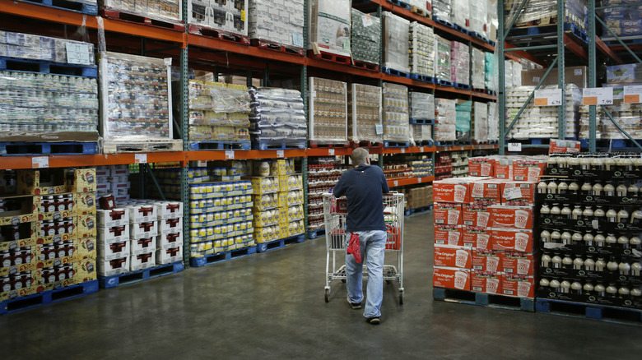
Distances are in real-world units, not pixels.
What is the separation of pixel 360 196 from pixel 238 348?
1911 millimetres

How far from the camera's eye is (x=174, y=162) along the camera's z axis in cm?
895

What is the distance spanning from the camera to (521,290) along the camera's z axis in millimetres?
5473

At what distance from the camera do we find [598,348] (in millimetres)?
4402

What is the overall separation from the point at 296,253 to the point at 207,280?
6.91 feet

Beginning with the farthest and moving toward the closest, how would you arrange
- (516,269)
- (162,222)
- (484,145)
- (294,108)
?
(484,145) → (294,108) → (162,222) → (516,269)

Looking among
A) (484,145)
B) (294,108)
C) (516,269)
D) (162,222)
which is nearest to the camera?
(516,269)

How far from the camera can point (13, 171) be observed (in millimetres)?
6059

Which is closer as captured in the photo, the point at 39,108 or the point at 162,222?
the point at 39,108

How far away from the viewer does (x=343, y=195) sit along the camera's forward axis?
543cm

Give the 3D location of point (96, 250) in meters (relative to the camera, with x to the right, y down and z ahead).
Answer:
(-2.83, 0.89, 6.38)

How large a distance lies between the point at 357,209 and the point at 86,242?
11.1 feet

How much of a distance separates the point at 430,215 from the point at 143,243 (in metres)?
8.37

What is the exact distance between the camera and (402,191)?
1352cm

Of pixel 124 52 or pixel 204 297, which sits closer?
pixel 204 297

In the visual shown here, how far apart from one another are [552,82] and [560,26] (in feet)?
7.88

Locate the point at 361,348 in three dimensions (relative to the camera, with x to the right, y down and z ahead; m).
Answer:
(0.36, 1.48, 4.43)

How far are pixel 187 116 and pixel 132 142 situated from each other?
114 centimetres

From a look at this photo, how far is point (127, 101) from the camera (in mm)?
6539

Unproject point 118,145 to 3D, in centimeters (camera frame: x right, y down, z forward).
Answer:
(-257, -44, 644)

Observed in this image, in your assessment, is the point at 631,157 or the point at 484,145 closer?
the point at 631,157

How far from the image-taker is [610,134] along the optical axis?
31.2 feet

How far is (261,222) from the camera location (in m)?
8.71
